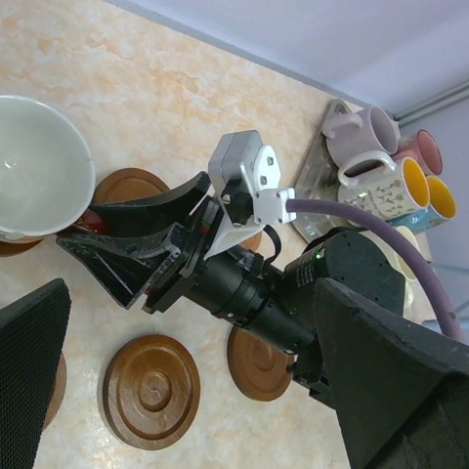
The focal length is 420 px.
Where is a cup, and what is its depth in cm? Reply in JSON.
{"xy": [386, 191], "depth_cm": 66.2}
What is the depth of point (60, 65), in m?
0.458
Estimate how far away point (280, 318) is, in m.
0.309
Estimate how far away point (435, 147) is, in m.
0.760
